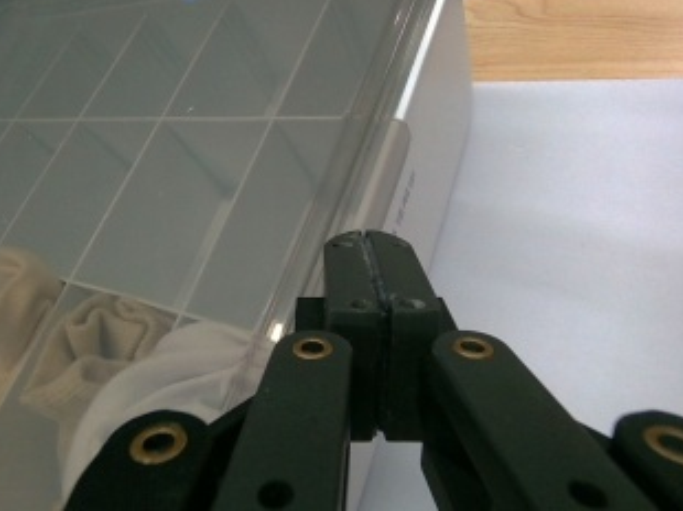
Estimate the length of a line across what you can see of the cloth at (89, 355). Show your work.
True span ≈ 4.3 cm
Edges: (42, 412), (135, 301)
Span in the image = √((135 - 42)² + (412 - 301)²) = 145 px
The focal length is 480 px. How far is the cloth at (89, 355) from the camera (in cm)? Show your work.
Depth = focal length × true span / span in the image = 480 × 4.3 / 145 = 14.2 cm
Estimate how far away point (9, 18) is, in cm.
32.7
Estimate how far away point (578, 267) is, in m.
0.167
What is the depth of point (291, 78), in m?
0.190
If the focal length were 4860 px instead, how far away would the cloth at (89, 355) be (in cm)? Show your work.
Depth = focal length × true span / span in the image = 4860 × 4.3 / 145 = 144.1 cm
